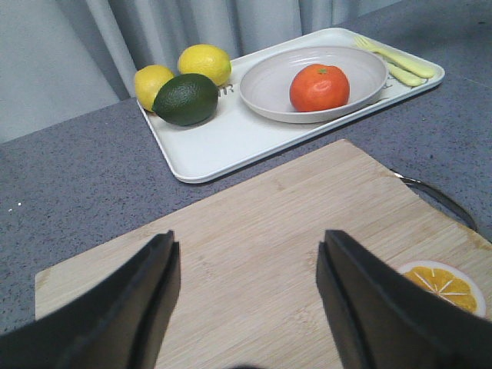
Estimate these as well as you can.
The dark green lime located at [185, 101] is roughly 0.073 metres across.
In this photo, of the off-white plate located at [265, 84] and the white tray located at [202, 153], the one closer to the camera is the white tray.
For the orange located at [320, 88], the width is 0.068 metres.
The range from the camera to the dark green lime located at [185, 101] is 0.467 metres.
